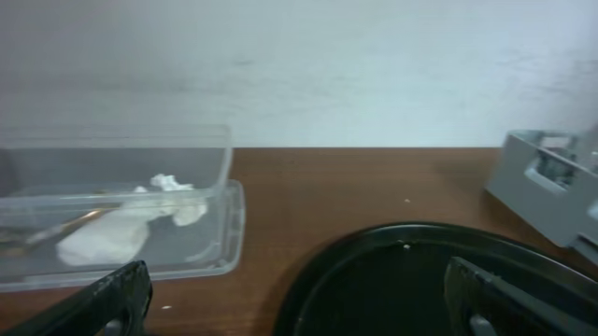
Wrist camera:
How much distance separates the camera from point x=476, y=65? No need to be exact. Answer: Point x=476, y=65 sits about 603 millimeters away.
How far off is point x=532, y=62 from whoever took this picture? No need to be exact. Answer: Roughly 614 millimeters from the viewpoint.
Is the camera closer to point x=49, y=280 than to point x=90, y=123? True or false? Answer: true
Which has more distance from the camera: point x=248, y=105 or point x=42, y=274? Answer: My answer is point x=248, y=105.
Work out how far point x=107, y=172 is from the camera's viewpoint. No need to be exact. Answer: The depth is 453 millimeters.
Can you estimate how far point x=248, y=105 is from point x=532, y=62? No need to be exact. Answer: roughly 584 millimeters
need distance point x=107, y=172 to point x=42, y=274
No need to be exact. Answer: 180 millimeters
